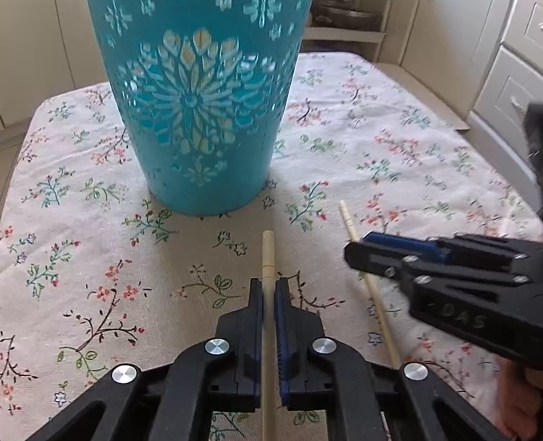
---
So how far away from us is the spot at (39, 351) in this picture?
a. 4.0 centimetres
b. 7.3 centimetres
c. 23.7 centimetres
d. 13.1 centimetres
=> d
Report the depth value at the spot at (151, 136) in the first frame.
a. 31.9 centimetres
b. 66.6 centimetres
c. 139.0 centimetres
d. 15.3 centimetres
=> d
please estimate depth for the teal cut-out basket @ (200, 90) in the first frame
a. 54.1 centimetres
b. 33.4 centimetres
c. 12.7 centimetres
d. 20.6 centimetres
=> c
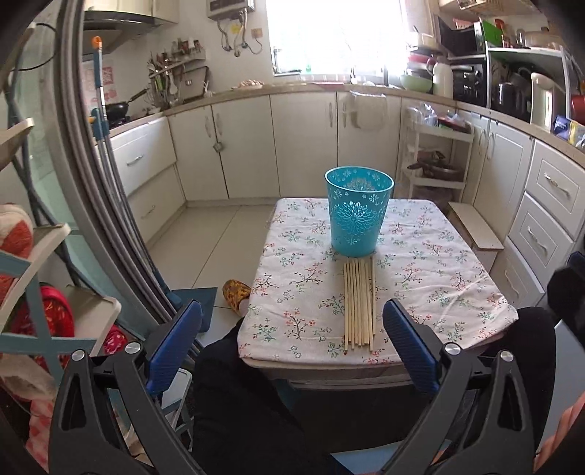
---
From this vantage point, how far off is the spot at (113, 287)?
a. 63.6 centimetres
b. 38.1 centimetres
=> b
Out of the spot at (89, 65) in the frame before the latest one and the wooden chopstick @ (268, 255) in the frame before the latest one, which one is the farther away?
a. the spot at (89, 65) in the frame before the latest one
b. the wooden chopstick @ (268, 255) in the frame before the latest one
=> a
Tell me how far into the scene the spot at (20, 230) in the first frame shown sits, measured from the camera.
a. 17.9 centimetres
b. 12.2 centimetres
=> a
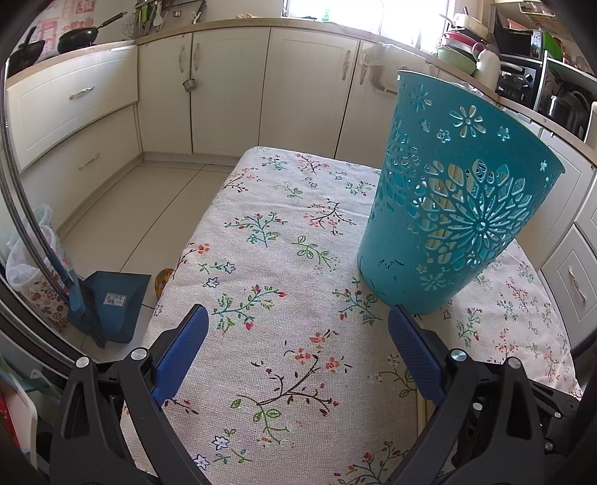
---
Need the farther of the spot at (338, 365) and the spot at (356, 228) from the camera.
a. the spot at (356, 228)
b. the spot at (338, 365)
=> a
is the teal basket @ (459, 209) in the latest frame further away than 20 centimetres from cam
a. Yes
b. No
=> b
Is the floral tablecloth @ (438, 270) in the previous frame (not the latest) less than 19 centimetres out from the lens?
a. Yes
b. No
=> b
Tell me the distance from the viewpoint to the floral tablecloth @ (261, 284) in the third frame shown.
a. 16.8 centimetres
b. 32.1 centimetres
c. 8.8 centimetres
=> a
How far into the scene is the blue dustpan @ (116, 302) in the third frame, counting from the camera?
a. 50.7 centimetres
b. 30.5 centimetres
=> a
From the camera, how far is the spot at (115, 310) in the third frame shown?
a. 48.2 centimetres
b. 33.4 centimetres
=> a
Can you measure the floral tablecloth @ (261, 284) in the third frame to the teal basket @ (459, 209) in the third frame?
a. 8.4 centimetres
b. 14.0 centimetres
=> b
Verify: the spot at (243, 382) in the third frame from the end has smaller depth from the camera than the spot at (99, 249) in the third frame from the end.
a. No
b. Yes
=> b
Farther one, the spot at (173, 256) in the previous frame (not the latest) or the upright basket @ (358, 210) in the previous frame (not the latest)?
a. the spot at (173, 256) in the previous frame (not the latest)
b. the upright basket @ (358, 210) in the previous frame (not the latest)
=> a
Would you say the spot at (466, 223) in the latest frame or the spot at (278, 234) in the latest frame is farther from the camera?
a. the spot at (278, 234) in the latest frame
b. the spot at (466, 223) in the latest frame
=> a
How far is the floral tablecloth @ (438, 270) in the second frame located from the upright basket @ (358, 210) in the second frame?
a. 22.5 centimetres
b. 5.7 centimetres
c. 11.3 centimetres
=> a
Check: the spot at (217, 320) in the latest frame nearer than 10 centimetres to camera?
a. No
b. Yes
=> a
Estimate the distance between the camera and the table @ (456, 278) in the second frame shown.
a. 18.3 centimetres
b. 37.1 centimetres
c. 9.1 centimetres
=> b
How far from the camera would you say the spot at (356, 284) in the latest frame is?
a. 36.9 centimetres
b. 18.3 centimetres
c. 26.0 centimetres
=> b
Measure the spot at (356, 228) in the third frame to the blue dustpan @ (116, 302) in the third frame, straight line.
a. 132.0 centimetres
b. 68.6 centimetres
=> b
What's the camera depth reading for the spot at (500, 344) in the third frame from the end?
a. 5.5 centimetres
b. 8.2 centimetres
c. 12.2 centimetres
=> b
